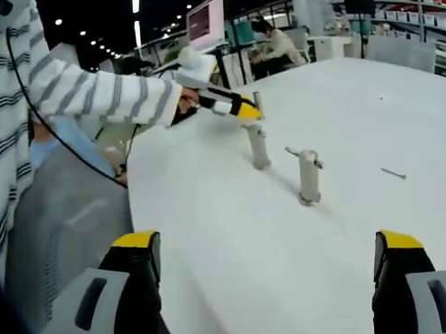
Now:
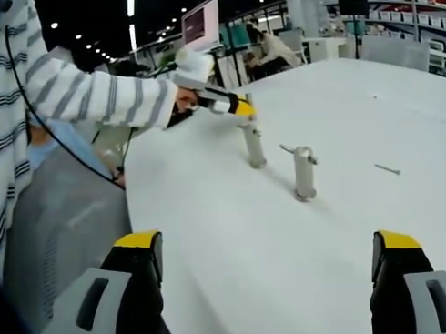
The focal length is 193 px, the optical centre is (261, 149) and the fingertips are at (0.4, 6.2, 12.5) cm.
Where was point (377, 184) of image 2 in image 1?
[381, 188]
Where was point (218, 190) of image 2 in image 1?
[222, 192]
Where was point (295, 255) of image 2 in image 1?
[298, 258]
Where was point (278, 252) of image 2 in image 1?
[282, 255]
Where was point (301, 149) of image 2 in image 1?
[307, 153]
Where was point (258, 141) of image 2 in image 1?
[263, 142]
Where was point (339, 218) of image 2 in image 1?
[344, 222]
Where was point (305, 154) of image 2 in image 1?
[311, 158]
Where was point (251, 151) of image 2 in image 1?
[255, 152]
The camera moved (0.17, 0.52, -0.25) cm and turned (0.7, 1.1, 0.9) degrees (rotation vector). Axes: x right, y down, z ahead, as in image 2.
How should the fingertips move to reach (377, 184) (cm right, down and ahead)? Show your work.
Same point in image 1: (381, 188)
Lens distortion: too large to triangulate
Depth ≈ 21.1 cm
Right of the camera ≈ 14.6 cm
Down from the camera ≈ 4.5 cm
Offset = (right, down, depth) - fingertips = (14.6, 4.5, 21.1) - (0.4, 6.2, 12.5) = (14.2, -1.7, 8.6) cm
Between the fingers? no
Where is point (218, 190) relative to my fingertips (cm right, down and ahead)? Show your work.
Same point in image 1: (222, 192)
Lens distortion: small
Corrected for the turn = (222, 192) rotated by (-0.7, -1.1, -0.9) degrees = (219, 195)
Parallax in y = 195 - 190 = 5 px, too small to triangulate
Depth ≈ 26.1 cm
Right of the camera ≈ -6.0 cm
Down from the camera ≈ 5.8 cm
Offset = (right, down, depth) - fingertips = (-6.0, 5.8, 26.1) - (0.4, 6.2, 12.5) = (-6.4, -0.4, 13.6) cm
Between the fingers? no
